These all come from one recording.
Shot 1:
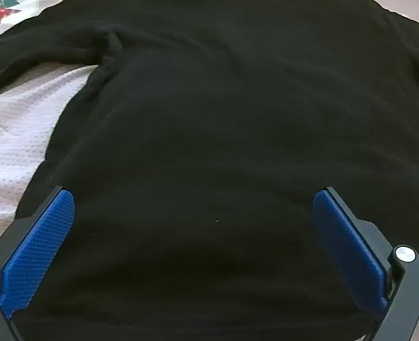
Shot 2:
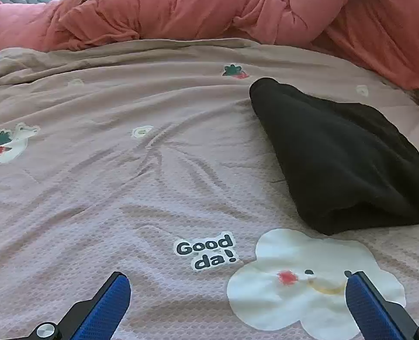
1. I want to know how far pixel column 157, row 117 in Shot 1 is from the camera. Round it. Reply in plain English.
Estimated at 21 cm.
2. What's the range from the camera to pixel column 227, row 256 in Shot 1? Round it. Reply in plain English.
About 17 cm.
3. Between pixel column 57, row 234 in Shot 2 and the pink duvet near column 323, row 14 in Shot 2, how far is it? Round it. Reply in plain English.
That's roughly 64 cm.
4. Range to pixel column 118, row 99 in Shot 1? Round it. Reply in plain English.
Close to 22 cm.
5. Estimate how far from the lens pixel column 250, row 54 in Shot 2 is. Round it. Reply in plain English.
Roughly 55 cm.
